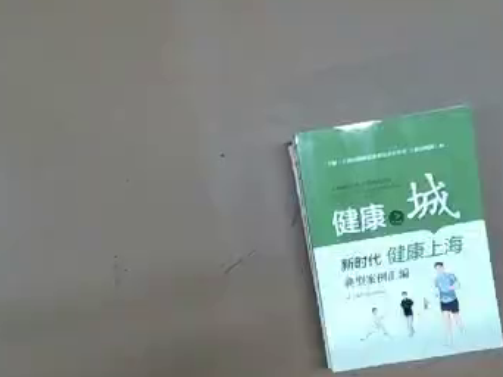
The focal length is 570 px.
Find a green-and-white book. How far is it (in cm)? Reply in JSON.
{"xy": [399, 240], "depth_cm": 56.0}
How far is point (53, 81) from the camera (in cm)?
59.5
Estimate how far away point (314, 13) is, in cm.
59.2
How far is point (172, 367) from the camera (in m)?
0.609
